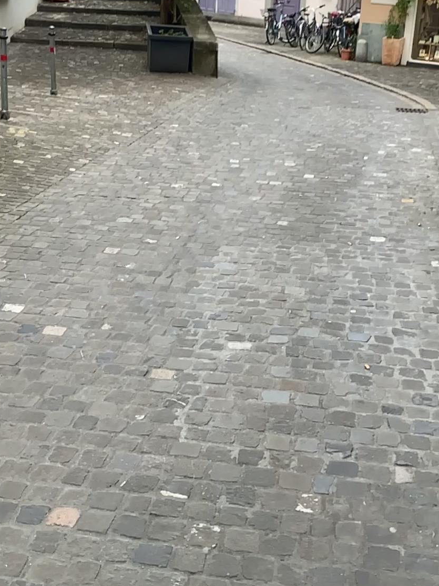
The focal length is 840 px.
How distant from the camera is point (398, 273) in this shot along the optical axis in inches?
174

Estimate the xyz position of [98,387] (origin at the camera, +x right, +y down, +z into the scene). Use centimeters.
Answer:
(-46, 36, 324)

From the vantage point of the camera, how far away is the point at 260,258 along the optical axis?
4593 millimetres

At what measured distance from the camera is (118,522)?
249cm

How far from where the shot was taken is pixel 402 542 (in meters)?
2.44

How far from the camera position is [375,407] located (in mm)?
3152

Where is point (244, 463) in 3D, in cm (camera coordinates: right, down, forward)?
(8, 55, 279)

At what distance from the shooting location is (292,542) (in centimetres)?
243

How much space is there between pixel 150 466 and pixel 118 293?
151 centimetres

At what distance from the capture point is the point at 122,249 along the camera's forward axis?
465cm

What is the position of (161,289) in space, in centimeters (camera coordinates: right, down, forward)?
(-29, -2, 419)

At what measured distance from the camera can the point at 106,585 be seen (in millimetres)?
2244

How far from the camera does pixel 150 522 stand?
2492 mm

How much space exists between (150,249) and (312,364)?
1504mm
